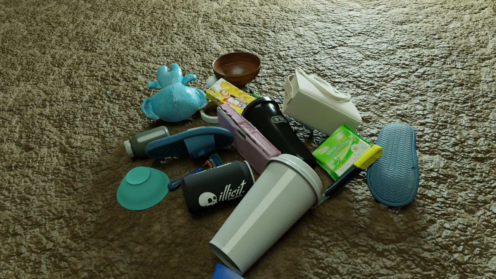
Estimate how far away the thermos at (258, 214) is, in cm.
67.1
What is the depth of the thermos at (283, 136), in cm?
83.8
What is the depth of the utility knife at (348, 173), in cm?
74.7
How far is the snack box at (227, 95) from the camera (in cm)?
97.6
